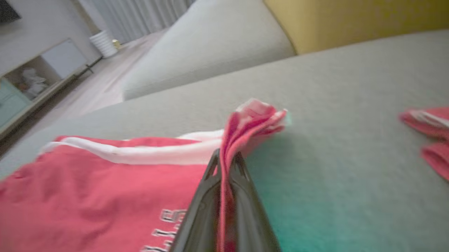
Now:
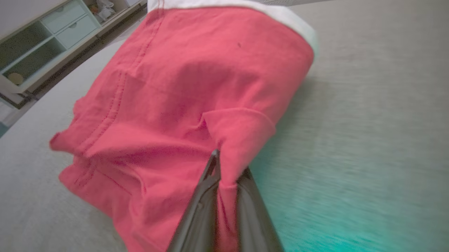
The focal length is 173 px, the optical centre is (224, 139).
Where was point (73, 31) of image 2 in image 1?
out of view
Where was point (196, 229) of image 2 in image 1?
on the gripper
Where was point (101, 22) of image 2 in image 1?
[31, 98]
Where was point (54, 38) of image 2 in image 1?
out of view
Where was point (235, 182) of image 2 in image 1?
on the gripper
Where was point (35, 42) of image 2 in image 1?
out of view
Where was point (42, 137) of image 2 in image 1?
out of view
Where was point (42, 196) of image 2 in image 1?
out of view
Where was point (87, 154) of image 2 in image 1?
out of view
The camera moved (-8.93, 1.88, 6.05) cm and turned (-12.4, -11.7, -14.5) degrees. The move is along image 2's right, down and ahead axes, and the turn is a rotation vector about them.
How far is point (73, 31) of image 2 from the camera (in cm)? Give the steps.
In image 1: out of view, so can't triangulate
Depth ≈ 163.0 cm
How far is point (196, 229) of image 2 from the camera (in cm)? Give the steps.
In image 1: it moves with the camera, so can't triangulate
Depth ≈ 5.8 cm
